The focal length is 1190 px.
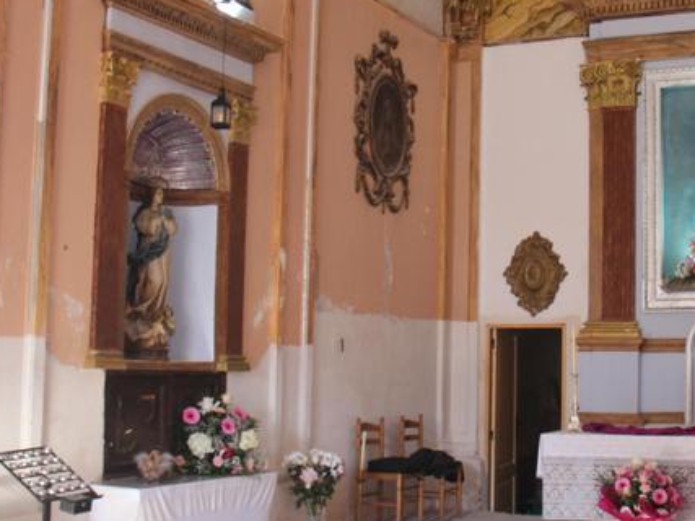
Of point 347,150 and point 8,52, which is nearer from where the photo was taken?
point 8,52

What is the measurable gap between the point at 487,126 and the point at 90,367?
6.49m

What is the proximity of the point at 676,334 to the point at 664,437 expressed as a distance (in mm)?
3276

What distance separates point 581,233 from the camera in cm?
1311

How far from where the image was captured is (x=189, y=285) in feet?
33.2

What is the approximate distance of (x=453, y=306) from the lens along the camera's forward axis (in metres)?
13.6

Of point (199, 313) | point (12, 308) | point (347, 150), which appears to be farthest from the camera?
point (347, 150)

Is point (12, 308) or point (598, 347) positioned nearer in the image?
point (12, 308)

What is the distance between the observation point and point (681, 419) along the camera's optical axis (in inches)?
484

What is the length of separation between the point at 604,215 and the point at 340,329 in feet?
10.9

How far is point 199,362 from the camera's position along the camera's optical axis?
9812 millimetres

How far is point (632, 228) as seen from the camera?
12740 mm

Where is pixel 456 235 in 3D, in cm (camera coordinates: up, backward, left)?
(29, -1364, -125)

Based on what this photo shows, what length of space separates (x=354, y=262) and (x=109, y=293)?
11.5ft

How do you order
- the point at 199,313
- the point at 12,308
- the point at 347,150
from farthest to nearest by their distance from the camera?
the point at 347,150, the point at 199,313, the point at 12,308

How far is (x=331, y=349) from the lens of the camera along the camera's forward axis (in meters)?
11.5

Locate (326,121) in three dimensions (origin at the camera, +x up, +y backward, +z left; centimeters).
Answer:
(133, -1154, 20)

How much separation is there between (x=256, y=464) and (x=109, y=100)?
3.05m

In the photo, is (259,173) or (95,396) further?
(259,173)

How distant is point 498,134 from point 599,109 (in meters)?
1.24

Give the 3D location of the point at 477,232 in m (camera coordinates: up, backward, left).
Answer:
(0.33, -13.63, -1.49)

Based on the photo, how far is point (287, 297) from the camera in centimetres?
1083

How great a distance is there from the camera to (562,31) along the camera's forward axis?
13435mm
